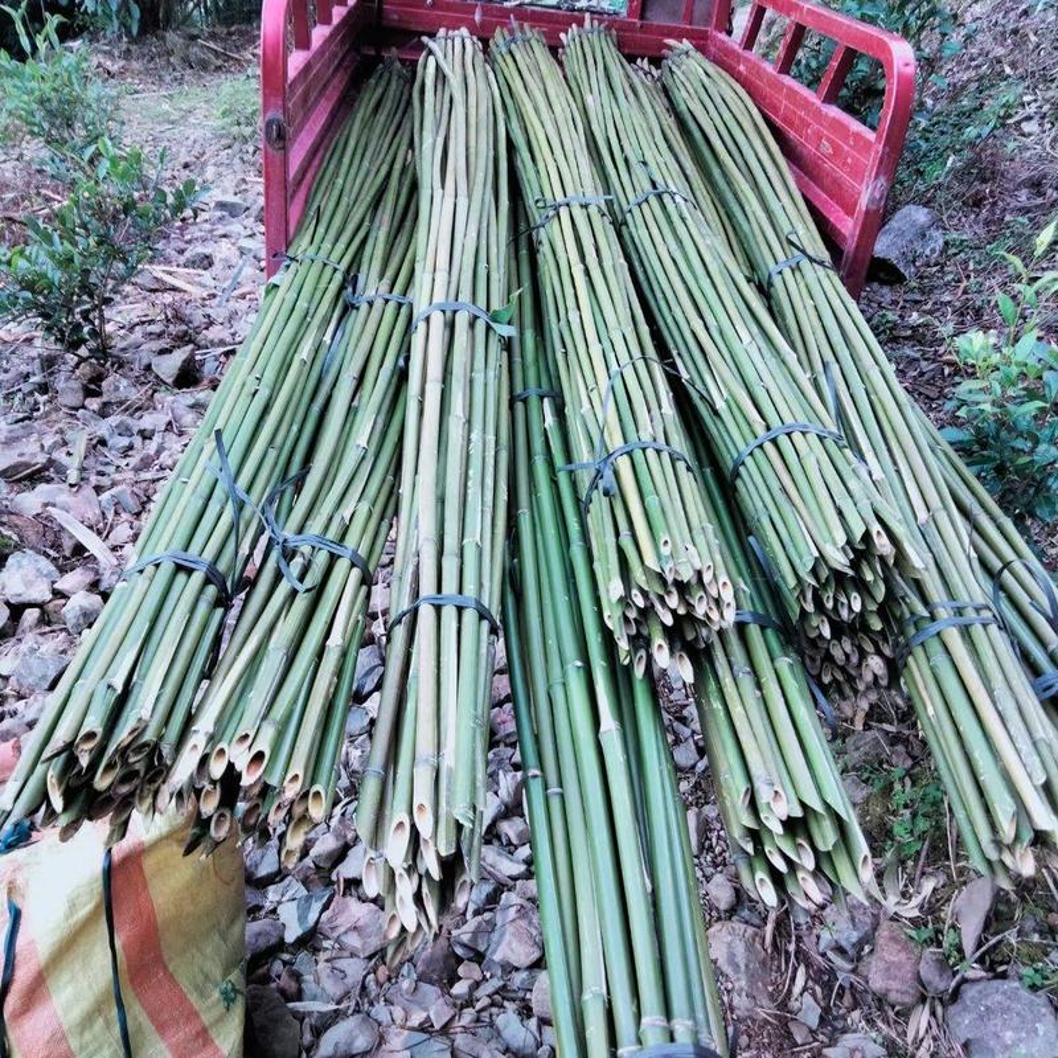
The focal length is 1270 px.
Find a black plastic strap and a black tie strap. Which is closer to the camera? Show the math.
Black plastic strap: at (779, 434), depth ≈ 217.8 cm
Black tie strap: at (450, 602), depth ≈ 195.6 cm
Depths: 195.6 < 217.8
Closer: black tie strap
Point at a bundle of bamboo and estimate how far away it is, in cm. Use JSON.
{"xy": [442, 501], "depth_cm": 210.3}
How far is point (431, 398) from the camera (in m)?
2.226
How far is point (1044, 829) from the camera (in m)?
1.796
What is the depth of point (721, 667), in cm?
198.2
